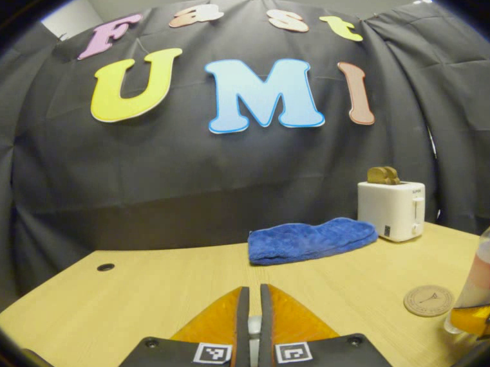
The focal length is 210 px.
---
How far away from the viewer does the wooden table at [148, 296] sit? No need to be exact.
0.32 meters.
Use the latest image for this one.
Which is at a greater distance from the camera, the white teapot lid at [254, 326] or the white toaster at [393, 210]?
The white toaster.
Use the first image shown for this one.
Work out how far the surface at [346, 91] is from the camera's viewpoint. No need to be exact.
0.67 meters.
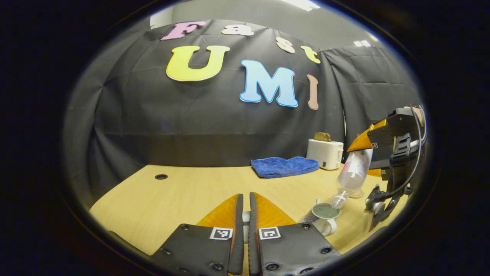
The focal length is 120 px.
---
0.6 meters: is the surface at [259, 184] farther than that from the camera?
No.
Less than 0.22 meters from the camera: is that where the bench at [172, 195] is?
No.
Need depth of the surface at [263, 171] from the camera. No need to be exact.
0.52 meters.
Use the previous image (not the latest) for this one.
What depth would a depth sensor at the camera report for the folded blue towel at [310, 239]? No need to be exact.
0.52 meters.
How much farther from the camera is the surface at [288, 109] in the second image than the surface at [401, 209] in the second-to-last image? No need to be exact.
0.26 meters.
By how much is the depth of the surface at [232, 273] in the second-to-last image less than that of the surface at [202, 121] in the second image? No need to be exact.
0.13 meters.
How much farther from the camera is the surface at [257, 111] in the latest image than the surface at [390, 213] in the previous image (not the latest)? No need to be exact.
0.17 meters.
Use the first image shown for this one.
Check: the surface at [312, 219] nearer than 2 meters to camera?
Yes.
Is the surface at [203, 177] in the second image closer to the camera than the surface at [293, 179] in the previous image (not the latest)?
Yes.
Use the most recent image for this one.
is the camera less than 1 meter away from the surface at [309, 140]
Yes.
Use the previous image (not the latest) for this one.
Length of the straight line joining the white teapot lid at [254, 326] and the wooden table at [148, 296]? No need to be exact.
0.36 meters.
